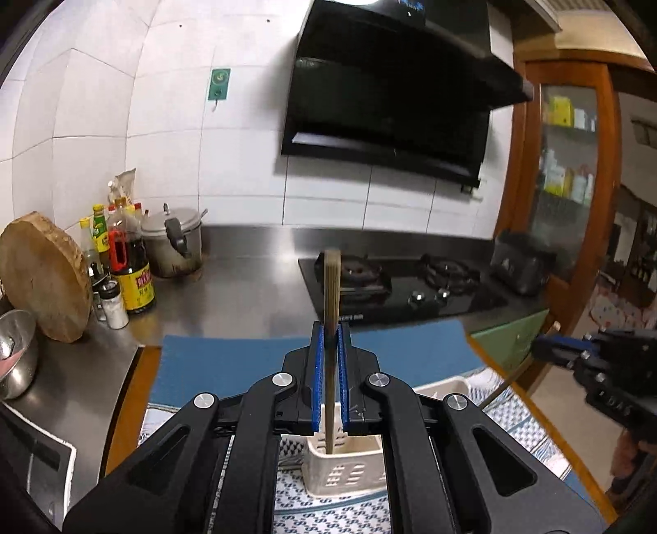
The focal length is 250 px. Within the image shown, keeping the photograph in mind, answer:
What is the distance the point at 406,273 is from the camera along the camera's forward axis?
3.142 ft

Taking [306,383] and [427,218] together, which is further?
[427,218]

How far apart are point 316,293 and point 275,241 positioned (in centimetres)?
31.0

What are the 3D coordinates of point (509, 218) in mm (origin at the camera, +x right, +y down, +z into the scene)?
(1004, -267, 1160)

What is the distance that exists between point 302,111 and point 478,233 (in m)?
1.086

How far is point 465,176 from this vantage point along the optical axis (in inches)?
38.76

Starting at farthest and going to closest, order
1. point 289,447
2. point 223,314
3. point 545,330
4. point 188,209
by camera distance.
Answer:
1. point 545,330
2. point 188,209
3. point 223,314
4. point 289,447

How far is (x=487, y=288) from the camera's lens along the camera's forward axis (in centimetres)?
91.7

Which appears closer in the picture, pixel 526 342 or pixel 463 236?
pixel 526 342

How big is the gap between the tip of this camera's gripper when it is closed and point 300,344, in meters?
0.378

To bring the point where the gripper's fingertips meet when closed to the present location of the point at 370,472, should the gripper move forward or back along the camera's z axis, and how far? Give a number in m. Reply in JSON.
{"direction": "forward", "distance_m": 0.069}

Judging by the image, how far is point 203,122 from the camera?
0.707 meters

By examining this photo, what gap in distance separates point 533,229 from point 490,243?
0.285 metres

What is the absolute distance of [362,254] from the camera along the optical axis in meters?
1.057

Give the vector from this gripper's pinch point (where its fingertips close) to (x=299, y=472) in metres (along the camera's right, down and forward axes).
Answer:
(-0.042, 0.238, 0.121)

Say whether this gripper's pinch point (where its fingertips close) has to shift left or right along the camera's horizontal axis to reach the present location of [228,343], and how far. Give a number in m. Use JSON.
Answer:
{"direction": "left", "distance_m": 0.201}

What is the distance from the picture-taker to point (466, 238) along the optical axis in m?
1.183

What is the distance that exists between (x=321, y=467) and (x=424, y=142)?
102.8 centimetres

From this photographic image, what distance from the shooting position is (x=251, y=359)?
0.429 m

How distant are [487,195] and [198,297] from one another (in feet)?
4.569

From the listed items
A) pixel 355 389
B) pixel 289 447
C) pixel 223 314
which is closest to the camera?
pixel 355 389

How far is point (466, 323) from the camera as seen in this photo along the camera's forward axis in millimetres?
686

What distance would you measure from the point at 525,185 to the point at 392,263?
91.2 centimetres

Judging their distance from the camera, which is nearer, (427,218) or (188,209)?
(188,209)

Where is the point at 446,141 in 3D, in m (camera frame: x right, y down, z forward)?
(0.476, -0.516, 0.879)

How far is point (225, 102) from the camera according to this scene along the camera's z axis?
0.697 m

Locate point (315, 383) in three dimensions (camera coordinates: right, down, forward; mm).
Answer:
(-5, 40, 80)
